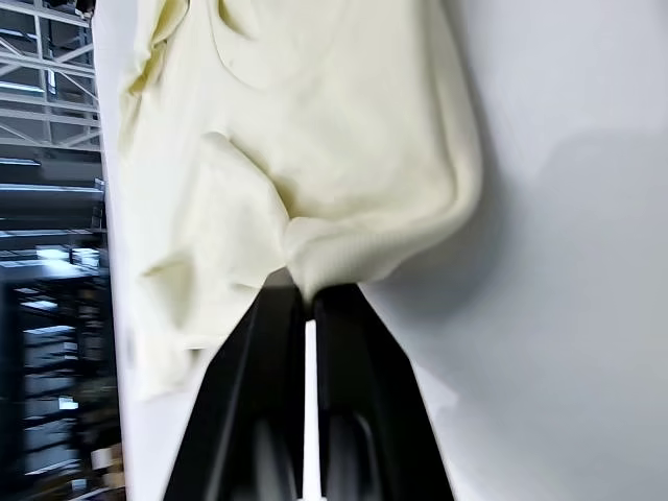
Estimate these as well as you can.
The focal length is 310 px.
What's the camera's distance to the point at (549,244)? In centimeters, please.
approx. 7.2 centimeters
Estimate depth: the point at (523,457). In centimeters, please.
approx. 8.0 centimeters
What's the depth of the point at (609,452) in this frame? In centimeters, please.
approx. 6.8 centimeters
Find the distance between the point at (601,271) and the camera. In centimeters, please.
approx. 6.7 centimeters
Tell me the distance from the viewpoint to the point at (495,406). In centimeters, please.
approx. 8.3 centimeters
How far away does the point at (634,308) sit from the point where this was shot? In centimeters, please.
approx. 6.4 centimeters
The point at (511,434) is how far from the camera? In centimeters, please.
approx. 8.2 centimeters
